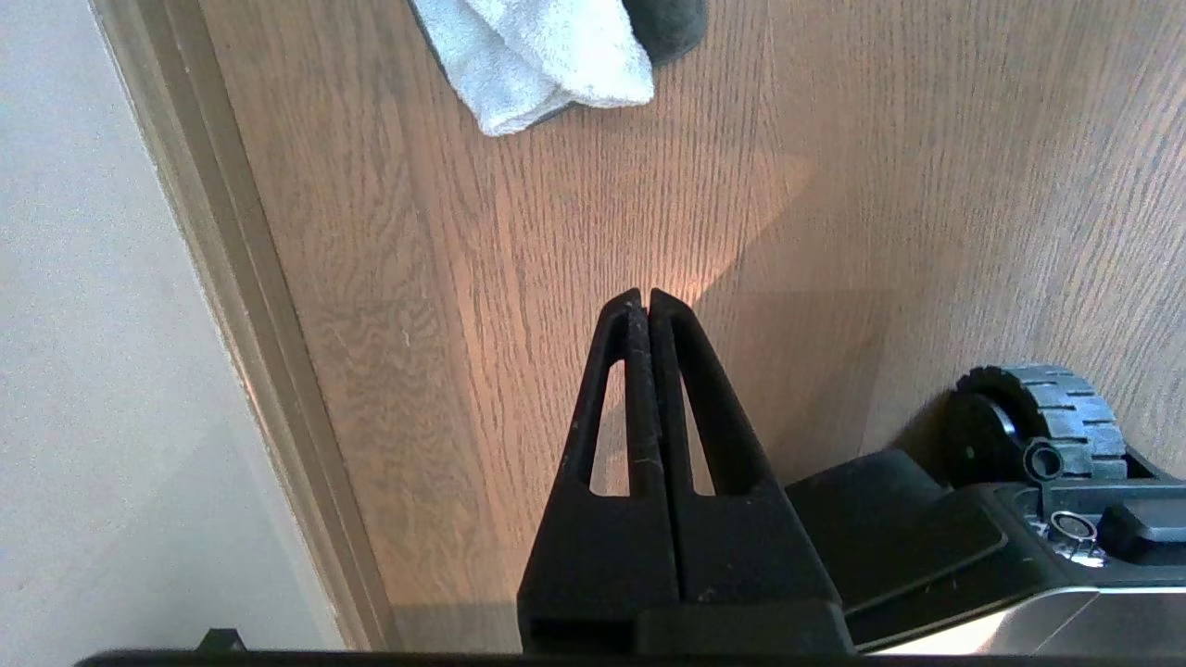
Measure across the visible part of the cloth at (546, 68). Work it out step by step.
Physical size ~ 14.2 cm
Edges: (443, 68), (650, 68)
Size in the image = 650 - 443 = 207 px
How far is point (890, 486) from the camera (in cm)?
47.0
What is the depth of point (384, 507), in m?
0.62
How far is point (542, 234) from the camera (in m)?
0.47
